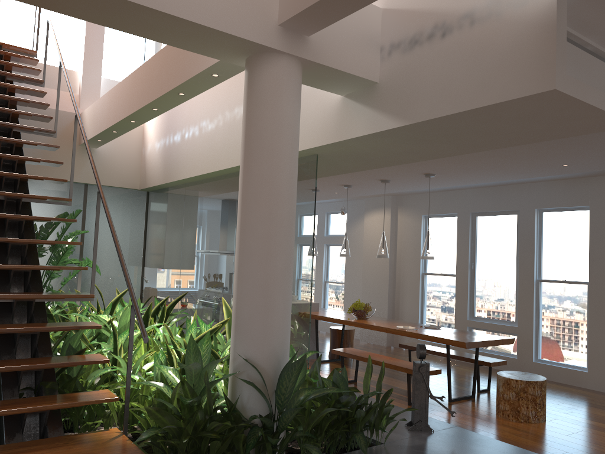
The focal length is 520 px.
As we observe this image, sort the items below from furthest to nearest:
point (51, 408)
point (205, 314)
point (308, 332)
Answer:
point (205, 314)
point (308, 332)
point (51, 408)

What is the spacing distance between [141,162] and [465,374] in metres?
5.19

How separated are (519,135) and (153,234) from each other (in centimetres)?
469

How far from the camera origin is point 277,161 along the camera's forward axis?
9.23ft

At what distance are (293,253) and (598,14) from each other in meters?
1.93

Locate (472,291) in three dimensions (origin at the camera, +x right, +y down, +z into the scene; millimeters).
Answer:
(2660, 1000, 8176)

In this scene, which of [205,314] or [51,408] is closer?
[51,408]

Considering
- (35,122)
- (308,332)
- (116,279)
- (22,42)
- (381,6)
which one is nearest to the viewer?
(381,6)

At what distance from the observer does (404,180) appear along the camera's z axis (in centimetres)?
658

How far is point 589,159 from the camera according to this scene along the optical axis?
16.1 feet

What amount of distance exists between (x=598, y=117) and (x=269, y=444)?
2370 millimetres

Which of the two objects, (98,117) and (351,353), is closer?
(98,117)

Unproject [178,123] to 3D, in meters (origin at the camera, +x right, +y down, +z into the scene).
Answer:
(-1.37, -1.14, 5.79)

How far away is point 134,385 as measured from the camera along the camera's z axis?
318 cm

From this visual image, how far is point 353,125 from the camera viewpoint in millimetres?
3412

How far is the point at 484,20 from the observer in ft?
8.72

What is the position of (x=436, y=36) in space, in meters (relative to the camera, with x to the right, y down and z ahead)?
(0.74, -1.05, 2.90)

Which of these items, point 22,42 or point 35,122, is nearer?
point 35,122

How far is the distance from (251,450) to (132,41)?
7126mm

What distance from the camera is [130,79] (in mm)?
4805

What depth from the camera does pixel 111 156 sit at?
21.3 feet

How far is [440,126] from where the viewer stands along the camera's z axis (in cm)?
304

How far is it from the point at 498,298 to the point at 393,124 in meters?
5.54
